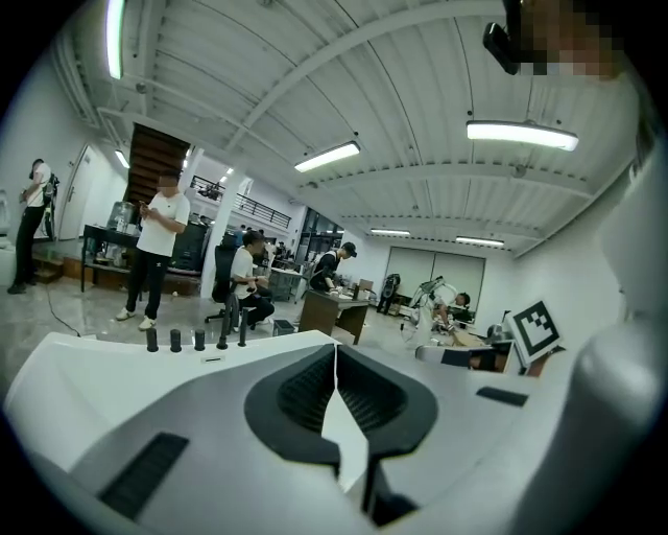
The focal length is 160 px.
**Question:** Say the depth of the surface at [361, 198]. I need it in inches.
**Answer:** 143.7 inches

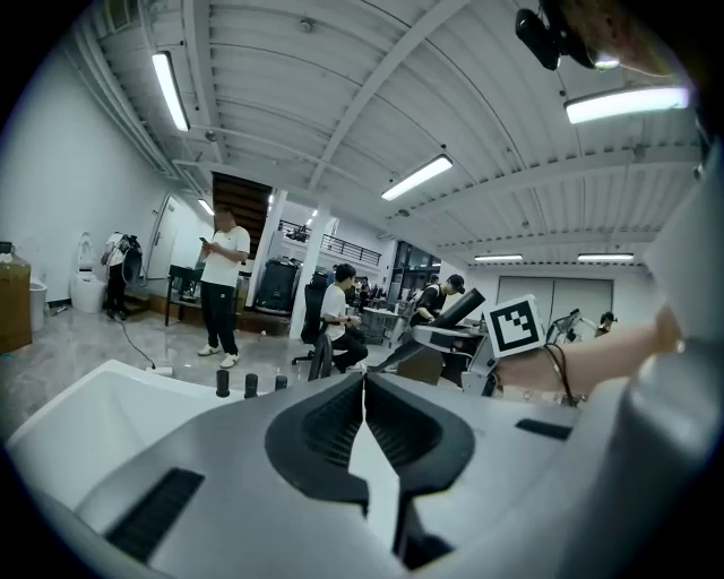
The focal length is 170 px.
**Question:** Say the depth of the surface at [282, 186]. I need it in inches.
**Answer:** 106.7 inches

